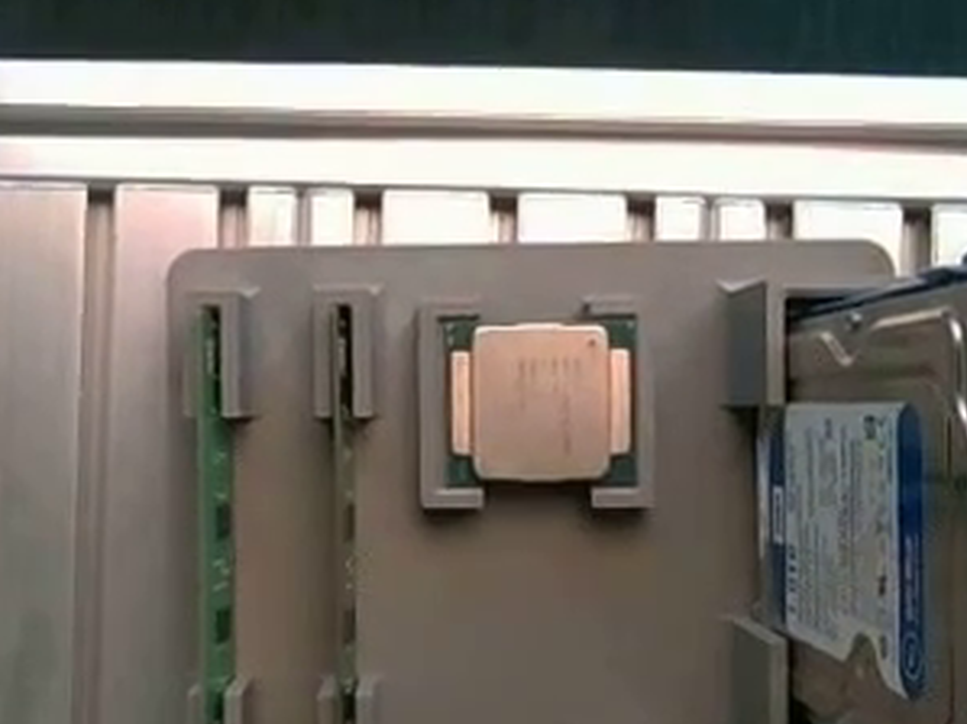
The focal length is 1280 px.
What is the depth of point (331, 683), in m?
0.356
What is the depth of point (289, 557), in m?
0.370
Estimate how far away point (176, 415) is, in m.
0.377
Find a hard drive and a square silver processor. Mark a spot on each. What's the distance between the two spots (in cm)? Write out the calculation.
Hard drive: pixel (945, 570), depth ≈ 23.5 cm
Square silver processor: pixel (535, 421), depth ≈ 35.3 cm
Offset in the image plane ≈ 6.5 cm
Depth offset = 35.3 - 23.5 = 11.8 cm
Total distance = sqrt(offset in the image plane^2 + depth offset^2) = sqrt(6.5^2 + 11.8^2) = 13.5 cm
